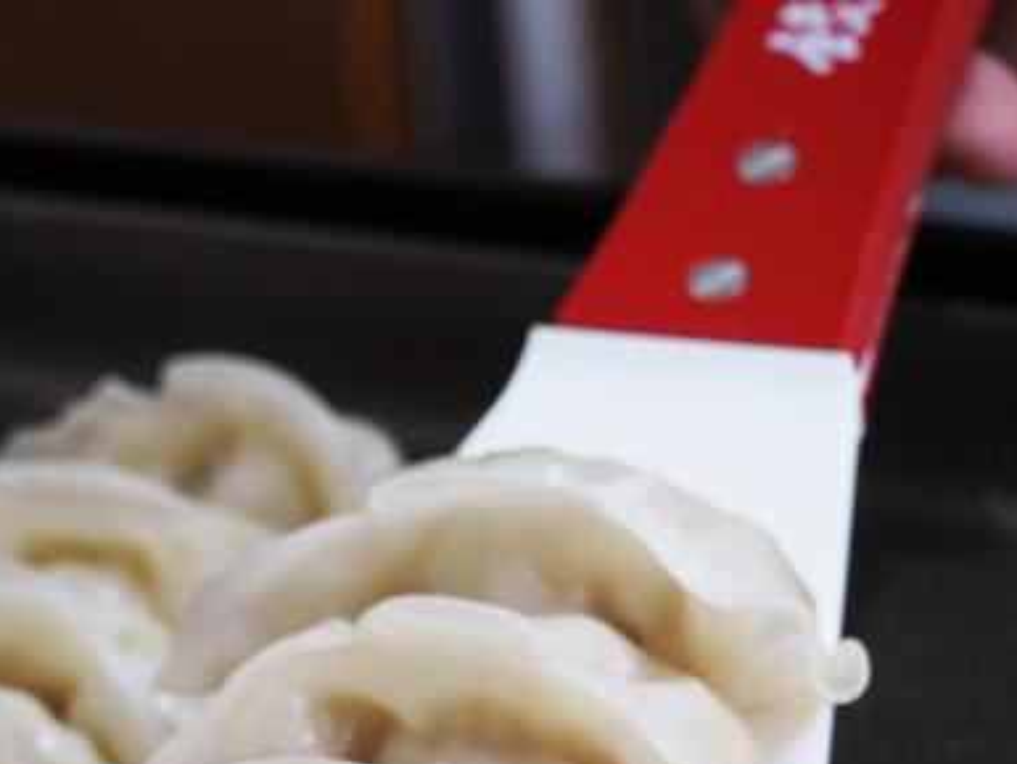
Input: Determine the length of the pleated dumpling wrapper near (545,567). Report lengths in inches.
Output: 3.3
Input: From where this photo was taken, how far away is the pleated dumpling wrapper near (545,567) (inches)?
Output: 20.5
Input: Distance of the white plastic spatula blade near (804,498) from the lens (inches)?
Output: 21.3
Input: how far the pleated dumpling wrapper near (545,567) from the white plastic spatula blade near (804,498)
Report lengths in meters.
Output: 0.042
